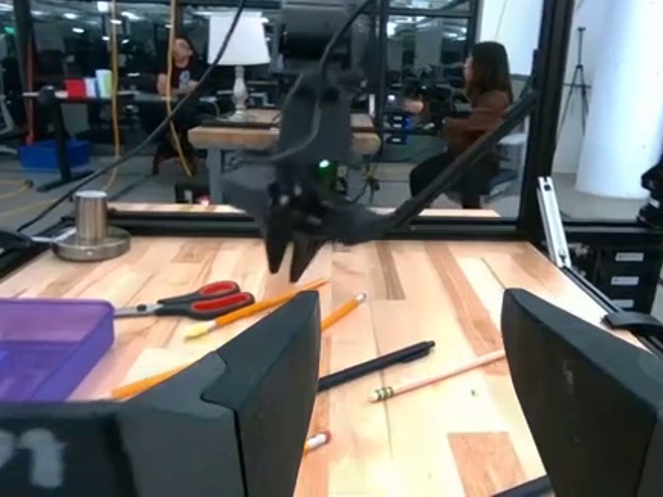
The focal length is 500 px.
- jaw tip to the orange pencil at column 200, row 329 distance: 443 millimeters
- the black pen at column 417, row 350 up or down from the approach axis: down
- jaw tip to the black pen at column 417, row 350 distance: 377 millimeters
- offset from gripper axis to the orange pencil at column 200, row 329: 185 millimeters to the left, 215 millimeters down
